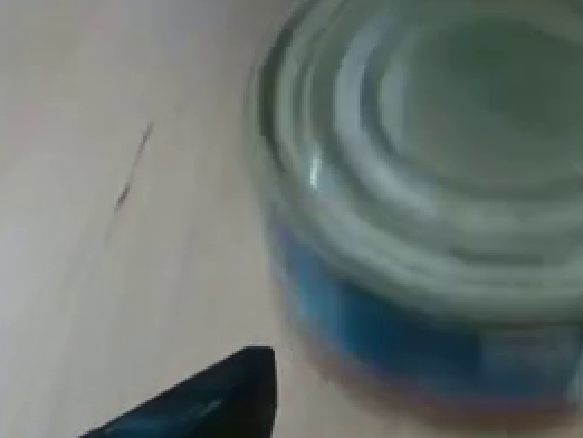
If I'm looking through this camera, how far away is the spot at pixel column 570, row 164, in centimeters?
10.0
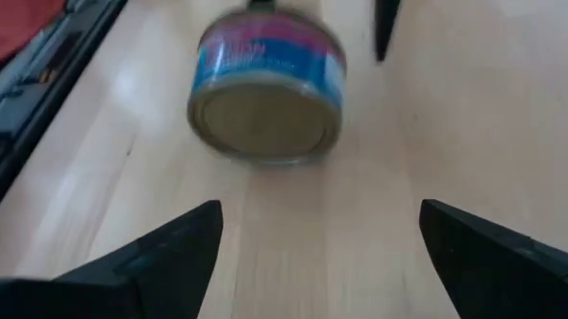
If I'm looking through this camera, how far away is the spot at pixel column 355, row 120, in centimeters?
20.6
